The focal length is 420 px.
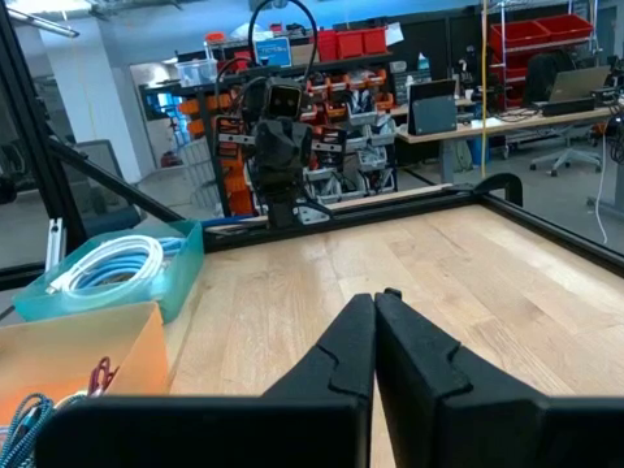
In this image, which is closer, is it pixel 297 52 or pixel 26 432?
pixel 26 432

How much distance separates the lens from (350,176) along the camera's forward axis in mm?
2460

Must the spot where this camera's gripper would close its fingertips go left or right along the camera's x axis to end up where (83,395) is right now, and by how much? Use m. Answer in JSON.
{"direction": "left", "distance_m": 0.227}

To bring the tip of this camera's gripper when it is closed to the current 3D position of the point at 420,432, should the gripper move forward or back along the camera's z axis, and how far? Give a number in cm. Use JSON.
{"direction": "back", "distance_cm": 4.2}

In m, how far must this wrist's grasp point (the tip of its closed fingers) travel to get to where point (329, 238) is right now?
0.623

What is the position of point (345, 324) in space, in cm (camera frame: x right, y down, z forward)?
(0.7, 1.8, 8.4)

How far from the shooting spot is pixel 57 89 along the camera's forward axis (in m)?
4.769

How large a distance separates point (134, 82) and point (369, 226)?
4.927 m

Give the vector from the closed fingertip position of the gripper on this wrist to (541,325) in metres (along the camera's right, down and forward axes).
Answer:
(0.207, 0.070, 0.286)

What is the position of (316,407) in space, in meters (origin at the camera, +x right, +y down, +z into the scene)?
(0.000, 0.014, 0.034)

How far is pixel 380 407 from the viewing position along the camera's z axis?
331 mm

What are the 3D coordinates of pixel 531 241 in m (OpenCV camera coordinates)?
(0.311, 0.010, 0.579)

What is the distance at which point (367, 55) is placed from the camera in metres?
2.426

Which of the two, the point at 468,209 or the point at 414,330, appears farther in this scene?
the point at 468,209

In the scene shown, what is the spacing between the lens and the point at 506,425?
1.56 inches

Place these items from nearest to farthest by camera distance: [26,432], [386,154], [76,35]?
[26,432] → [386,154] → [76,35]

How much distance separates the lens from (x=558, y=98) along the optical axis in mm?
2524

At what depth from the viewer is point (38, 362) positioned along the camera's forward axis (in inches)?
17.72

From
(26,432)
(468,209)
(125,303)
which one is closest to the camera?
(26,432)

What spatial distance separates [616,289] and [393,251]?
285 mm

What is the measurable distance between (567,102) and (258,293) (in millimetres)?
2591

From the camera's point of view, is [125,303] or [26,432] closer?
[26,432]

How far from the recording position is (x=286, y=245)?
731 millimetres

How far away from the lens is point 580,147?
4.313 m

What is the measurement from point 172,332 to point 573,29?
5.607 metres

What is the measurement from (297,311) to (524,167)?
4517 millimetres

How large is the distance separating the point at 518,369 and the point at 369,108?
7.206 feet
